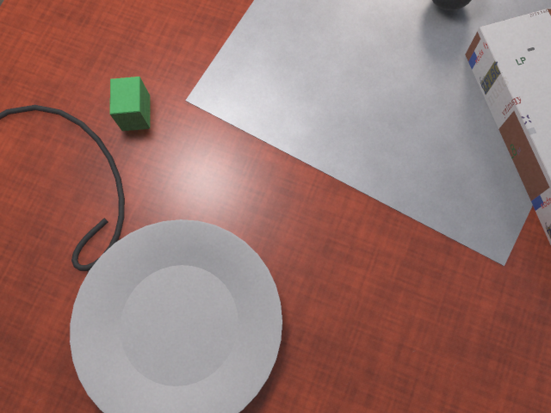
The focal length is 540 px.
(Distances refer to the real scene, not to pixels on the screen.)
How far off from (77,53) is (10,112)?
0.107 m

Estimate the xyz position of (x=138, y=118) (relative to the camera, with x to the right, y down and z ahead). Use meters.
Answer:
(-0.153, -0.098, 0.604)

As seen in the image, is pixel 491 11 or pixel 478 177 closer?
pixel 478 177

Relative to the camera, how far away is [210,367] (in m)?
0.547

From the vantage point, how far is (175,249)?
578 millimetres

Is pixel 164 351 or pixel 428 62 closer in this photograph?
pixel 164 351

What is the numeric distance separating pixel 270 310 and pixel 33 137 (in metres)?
0.347

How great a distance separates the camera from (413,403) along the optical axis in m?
0.533

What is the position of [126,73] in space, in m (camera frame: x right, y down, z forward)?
(-0.181, -0.161, 0.655)

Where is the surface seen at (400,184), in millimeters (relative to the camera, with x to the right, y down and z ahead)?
(138, -24, 598)

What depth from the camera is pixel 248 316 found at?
0.556 m

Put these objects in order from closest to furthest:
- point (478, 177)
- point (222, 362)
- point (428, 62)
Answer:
point (222, 362)
point (478, 177)
point (428, 62)

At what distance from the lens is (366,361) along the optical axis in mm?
547

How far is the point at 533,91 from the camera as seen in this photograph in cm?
56.5

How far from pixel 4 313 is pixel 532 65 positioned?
0.619 m

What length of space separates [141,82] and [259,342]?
314 millimetres

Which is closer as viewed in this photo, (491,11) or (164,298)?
(164,298)

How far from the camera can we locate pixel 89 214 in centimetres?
60.4

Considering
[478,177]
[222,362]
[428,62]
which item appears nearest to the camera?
[222,362]

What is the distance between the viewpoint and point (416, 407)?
20.95 inches

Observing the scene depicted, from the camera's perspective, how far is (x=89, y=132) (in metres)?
0.627

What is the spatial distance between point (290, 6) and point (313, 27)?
4.2 centimetres

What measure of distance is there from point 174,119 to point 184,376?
289 mm
